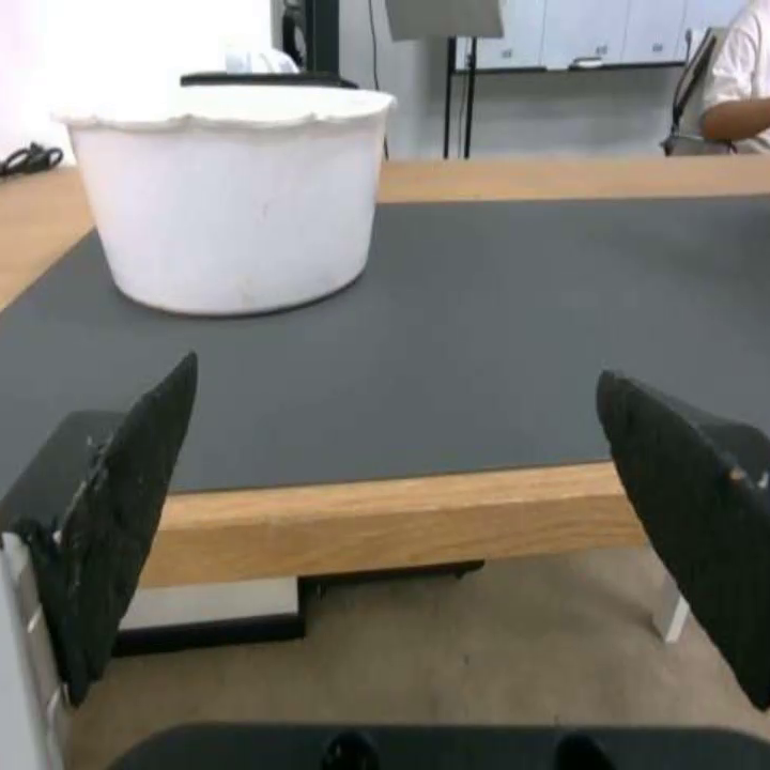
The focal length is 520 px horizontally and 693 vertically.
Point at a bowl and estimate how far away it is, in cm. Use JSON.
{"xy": [227, 198], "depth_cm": 30.0}
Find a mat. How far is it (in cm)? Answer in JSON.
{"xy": [505, 322], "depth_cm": 34.1}
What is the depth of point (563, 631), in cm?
115.3
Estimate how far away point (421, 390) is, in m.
0.279
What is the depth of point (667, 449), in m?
0.103
